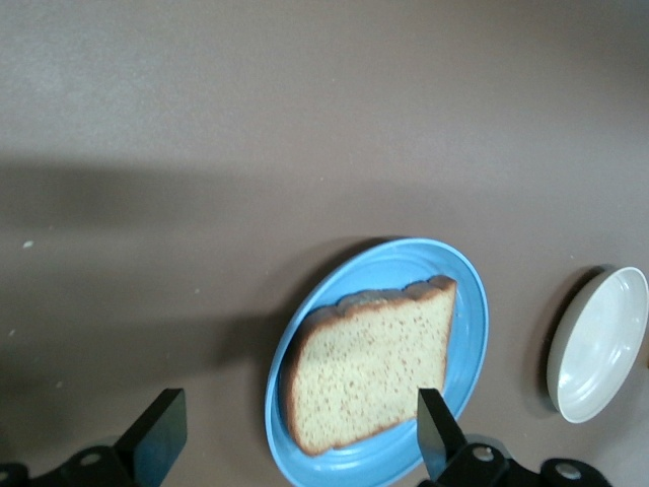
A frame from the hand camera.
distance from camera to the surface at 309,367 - 24.8 cm.
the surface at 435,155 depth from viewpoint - 29.3 cm.
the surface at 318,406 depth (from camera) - 25.8 cm.
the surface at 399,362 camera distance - 28.8 cm.
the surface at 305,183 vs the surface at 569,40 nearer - The surface at 305,183.
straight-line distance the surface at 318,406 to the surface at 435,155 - 19.7 cm.
